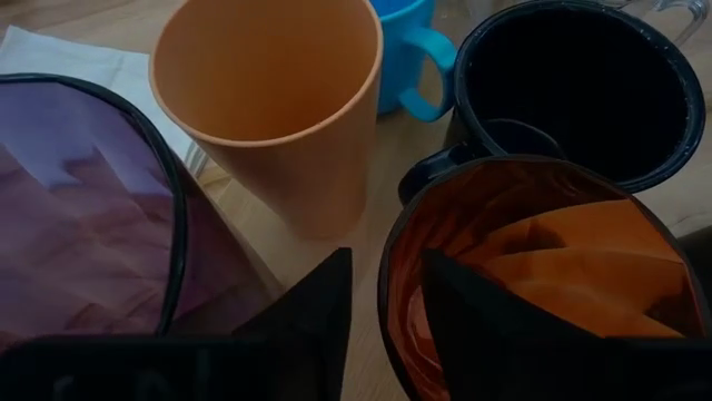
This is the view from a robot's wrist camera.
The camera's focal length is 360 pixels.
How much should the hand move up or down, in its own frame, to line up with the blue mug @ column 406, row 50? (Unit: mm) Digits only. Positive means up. +67
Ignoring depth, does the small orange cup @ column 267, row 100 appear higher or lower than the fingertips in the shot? Higher.
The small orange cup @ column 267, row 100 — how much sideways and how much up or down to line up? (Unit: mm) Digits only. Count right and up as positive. (-54, +43)
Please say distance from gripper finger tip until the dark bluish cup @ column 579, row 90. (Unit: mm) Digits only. 165
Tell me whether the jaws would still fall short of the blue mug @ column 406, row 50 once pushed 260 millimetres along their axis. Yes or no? No.
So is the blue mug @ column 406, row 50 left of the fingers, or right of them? right
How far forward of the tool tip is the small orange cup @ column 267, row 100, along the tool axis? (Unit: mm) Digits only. 81
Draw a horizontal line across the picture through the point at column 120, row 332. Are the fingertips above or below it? Above.
